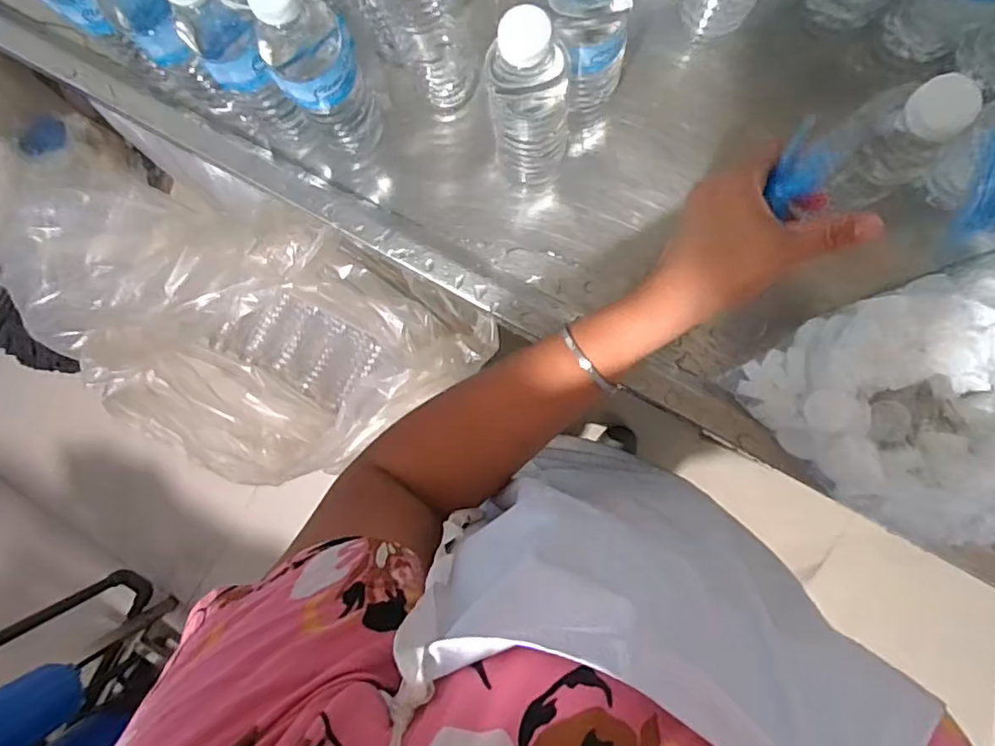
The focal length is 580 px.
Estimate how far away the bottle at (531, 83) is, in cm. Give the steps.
Edge pixels: (526, 3), (526, 187)
True span ≈ 13.3 cm
Apparent span = 187 - 3 = 184 px
Depth = focal length * true span / apparent span = 580 * 13.3 / 184 = 41.9 cm
